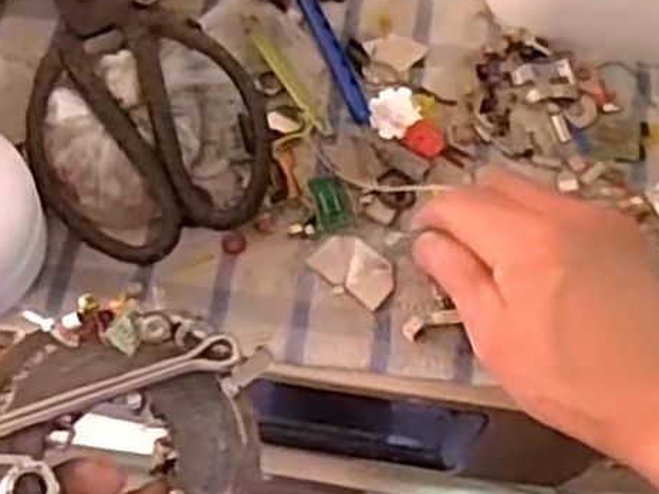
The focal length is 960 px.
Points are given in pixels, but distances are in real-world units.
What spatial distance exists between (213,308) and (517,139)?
0.17 metres

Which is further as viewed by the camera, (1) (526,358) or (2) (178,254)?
(2) (178,254)

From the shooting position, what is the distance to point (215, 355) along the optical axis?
0.33 m

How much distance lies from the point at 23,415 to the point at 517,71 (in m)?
0.30

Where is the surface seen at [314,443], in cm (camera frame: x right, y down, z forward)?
(-1.0, 10.9, 55.1)

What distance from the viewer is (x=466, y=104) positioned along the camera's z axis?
492 millimetres

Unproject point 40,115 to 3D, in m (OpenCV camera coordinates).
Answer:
(-0.138, -0.062, 0.441)

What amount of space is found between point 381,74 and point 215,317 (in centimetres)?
15.3

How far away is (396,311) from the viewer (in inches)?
17.90

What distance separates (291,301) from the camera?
45.0 cm

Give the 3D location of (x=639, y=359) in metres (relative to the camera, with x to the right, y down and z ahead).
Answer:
(0.113, 0.040, 0.372)

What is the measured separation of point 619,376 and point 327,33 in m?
0.22

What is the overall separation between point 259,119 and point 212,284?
8.1 centimetres

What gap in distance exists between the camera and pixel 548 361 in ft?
1.22

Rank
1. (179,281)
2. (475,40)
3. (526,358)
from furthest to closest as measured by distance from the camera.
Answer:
(475,40) → (179,281) → (526,358)

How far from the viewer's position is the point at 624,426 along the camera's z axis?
1.198 ft

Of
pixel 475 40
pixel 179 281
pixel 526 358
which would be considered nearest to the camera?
pixel 526 358

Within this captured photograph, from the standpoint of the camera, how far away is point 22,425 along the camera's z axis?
31.1cm

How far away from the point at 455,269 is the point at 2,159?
0.652 feet

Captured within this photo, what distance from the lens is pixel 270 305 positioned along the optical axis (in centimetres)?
44.5

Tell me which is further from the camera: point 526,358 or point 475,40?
point 475,40

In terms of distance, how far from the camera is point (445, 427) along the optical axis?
21.17 inches
